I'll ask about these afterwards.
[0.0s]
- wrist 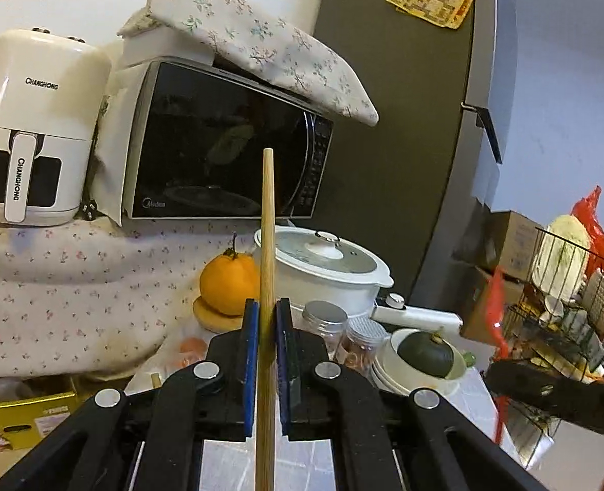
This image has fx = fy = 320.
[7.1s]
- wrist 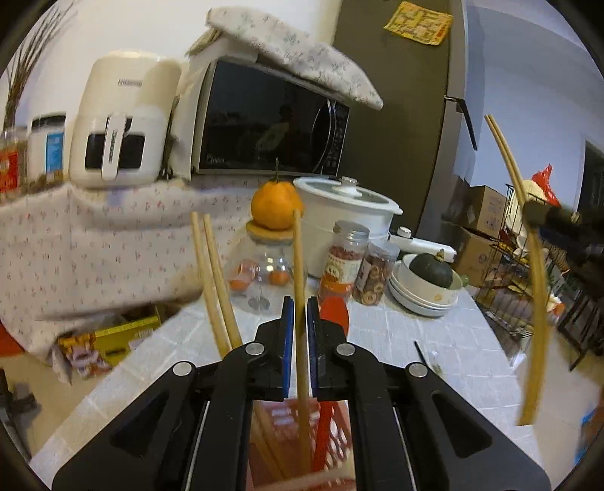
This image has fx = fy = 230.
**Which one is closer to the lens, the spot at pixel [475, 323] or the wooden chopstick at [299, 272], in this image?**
The wooden chopstick at [299, 272].

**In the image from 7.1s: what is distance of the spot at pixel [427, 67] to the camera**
About 0.539 metres.

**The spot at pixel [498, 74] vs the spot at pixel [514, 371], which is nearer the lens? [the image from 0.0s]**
The spot at pixel [514, 371] sits closer.

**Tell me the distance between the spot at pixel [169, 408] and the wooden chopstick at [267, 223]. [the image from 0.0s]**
0.098 metres

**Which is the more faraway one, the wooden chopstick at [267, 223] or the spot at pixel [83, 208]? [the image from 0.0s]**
Farther: the spot at pixel [83, 208]

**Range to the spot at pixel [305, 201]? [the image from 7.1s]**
0.431 metres.

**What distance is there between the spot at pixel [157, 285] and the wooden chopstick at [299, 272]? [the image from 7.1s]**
I get 0.451 metres.

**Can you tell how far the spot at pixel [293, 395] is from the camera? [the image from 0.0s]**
Estimated at 0.074 metres.

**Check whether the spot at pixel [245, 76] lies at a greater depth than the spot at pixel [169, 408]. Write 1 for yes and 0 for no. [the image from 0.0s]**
1

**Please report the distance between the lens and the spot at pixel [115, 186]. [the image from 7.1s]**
Its depth is about 0.336 metres.

